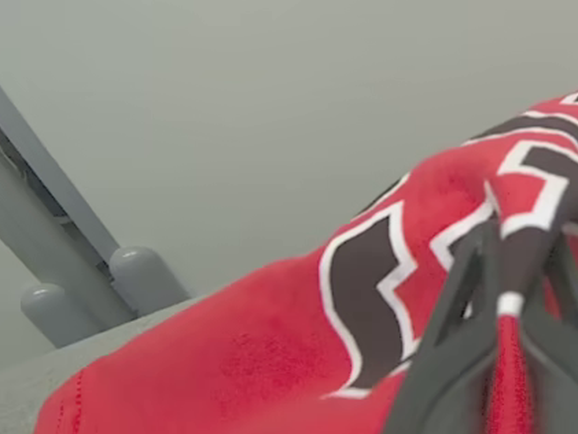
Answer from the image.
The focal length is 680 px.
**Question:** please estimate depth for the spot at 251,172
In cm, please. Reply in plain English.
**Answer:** Measured from the camera, the spot at 251,172 is 60.9 cm away.

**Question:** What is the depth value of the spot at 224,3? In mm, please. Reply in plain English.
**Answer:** Along the camera's viewing axis, the spot at 224,3 is 523 mm out.

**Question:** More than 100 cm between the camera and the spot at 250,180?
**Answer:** nope

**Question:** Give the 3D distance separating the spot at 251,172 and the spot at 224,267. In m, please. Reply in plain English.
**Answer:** A straight line from the spot at 251,172 to the spot at 224,267 would be 0.105 m long.

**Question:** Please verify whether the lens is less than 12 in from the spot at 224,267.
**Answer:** nope

